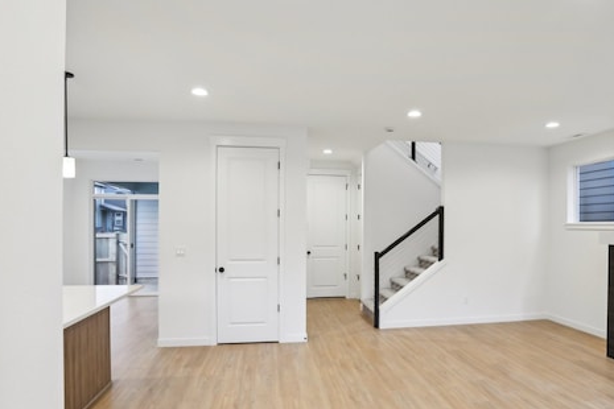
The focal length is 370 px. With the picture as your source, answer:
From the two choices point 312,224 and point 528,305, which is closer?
point 528,305

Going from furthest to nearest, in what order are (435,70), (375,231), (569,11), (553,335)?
(375,231) > (553,335) > (435,70) > (569,11)

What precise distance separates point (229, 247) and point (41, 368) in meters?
3.72

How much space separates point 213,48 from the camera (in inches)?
106

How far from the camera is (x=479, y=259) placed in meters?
5.24

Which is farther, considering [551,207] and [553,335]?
[551,207]

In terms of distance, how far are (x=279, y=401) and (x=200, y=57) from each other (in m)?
2.73

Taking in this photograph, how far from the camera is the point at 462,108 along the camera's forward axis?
12.4ft

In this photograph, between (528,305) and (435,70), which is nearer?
(435,70)

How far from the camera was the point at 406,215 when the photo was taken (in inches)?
252

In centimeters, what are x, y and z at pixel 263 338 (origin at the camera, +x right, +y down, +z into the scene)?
(-52, 166, 448)

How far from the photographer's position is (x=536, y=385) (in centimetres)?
299

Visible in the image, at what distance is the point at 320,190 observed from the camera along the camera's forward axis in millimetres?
7218

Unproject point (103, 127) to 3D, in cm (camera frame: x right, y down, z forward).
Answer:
(-233, -88, 459)

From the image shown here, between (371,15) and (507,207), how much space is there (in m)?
4.28

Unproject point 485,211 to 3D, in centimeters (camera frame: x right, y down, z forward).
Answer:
(270, 12, 530)

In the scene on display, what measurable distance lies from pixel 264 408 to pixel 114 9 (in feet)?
9.36

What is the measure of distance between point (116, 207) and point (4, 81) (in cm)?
793

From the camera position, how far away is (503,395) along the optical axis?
9.36 feet

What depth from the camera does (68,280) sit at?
7.40 meters

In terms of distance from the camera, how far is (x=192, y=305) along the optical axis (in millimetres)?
4444

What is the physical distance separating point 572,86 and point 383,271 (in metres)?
3.85

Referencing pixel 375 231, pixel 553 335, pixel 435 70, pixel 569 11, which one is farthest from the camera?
pixel 375 231
